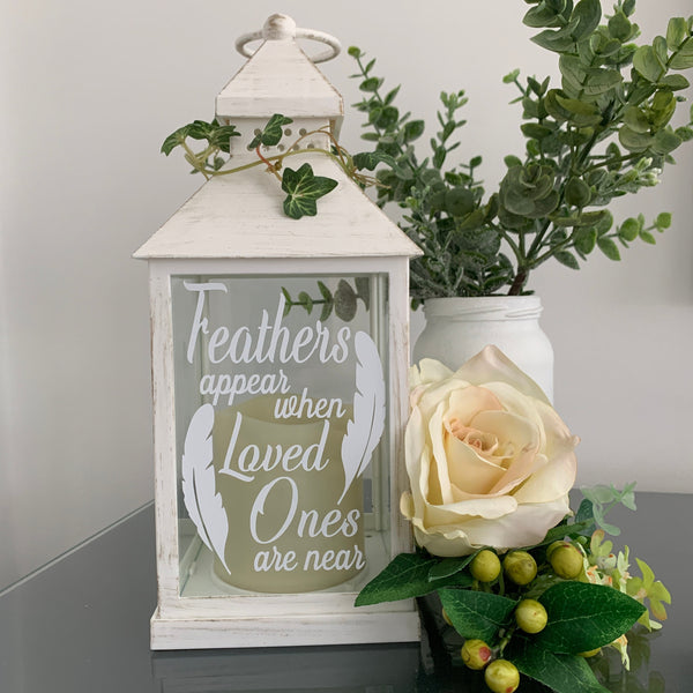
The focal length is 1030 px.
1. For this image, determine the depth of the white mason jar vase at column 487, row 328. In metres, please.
0.600
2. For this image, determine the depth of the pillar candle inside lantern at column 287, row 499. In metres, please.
0.494
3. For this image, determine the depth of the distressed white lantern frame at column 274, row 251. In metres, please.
0.472
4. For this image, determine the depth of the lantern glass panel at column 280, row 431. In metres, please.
0.489
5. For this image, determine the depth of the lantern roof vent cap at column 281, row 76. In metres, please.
0.489
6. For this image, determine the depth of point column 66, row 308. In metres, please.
0.780
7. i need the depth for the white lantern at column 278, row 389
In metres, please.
0.490
